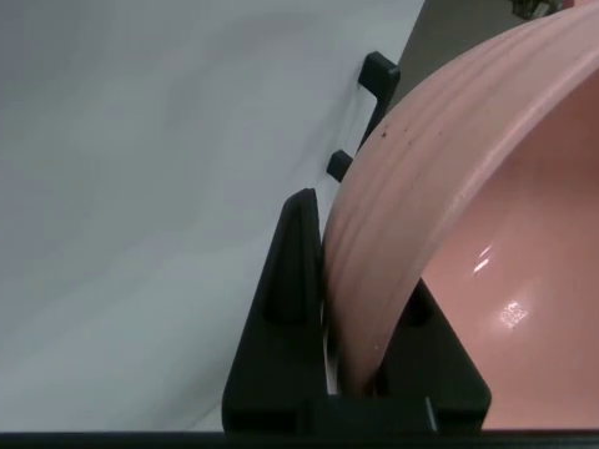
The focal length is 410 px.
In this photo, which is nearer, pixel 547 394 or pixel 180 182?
pixel 547 394

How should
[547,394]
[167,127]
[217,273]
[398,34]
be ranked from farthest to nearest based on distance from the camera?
[217,273] → [398,34] → [167,127] → [547,394]

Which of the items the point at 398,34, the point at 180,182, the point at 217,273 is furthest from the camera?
the point at 217,273

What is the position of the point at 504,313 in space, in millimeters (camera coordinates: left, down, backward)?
(-80, 35, -158)

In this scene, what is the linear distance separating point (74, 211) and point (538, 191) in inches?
7.69

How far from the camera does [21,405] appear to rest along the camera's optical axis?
0.262 metres

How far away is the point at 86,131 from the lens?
166 millimetres

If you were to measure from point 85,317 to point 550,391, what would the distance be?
0.244m

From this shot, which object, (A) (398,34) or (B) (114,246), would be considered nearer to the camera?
(B) (114,246)

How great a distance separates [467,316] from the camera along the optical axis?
15.4 cm

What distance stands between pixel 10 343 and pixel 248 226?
165 millimetres

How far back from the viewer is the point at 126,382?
1.139 feet

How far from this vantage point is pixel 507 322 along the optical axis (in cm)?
15.7

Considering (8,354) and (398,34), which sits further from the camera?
(398,34)

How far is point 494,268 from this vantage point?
0.156 metres

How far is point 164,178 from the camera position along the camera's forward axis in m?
0.216

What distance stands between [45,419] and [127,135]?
0.240m

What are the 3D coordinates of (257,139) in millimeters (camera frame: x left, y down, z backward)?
(26, -52, -251)

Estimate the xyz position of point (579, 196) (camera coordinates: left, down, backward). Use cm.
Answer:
(-10.1, -1.0, -14.7)

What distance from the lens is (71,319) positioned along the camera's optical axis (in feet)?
0.786

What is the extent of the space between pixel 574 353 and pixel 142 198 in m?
0.206

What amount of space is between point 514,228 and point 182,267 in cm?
21.3

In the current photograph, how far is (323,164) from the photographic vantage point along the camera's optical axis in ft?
1.101
